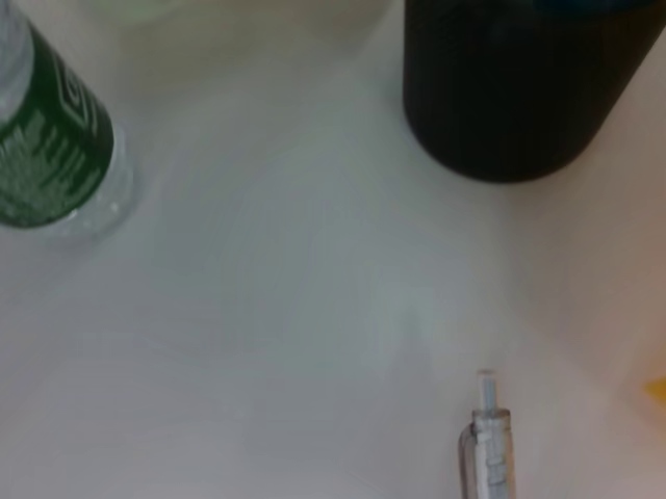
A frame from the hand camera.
Operator: depth from camera for the bottle at x=52, y=145
Roughly is fine. Write numbers in words.
Robot: Twenty centimetres
Operator: how far is it point x=442, y=444 to the bottle at x=52, y=145
Roughly is fine. Write numbers in words.
Robot: Sixteen centimetres
Operator: Please give distance of the holder at x=510, y=83 from point x=483, y=416. Roughly is fine. Write numbers in words.
Robot: Eleven centimetres
Operator: Estimate how far point x=329, y=443 lies from point x=292, y=129 in the physical scene. Roughly is fine. Write numbers in words.
Robot: Twelve centimetres
Operator: distance point x=133, y=245 and point x=23, y=58
Roughly is fine. Write numbers in words.
Robot: Nine centimetres
Operator: is point x=483, y=416 behind the holder at x=510, y=83 depth-wise
Robot: Yep
